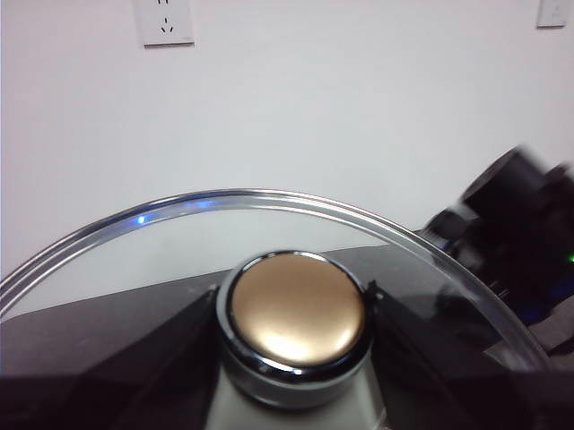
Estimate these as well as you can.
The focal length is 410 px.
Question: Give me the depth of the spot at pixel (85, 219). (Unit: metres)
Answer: 0.767 metres.

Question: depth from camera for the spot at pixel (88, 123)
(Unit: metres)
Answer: 0.708 metres.

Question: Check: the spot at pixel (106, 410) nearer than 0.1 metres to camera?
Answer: Yes.

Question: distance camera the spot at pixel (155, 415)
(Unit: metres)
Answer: 0.080 metres.

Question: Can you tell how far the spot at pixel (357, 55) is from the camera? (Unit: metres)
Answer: 0.813 metres.

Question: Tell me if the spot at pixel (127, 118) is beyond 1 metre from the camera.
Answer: No.

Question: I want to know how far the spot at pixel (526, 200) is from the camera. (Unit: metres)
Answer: 0.279 metres.

